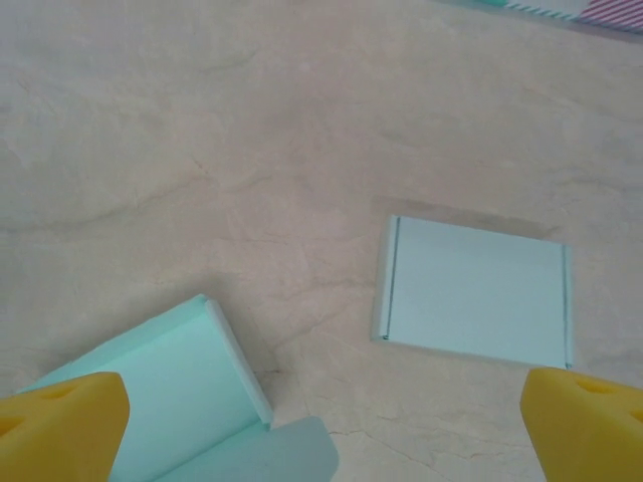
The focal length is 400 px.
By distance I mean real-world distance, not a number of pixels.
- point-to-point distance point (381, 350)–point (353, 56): 30.1 cm
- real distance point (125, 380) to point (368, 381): 19.7 cm
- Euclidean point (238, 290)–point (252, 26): 28.2 cm
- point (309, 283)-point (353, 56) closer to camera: point (309, 283)
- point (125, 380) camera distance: 31.4 cm
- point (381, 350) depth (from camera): 33.6 cm
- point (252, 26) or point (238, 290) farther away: point (252, 26)
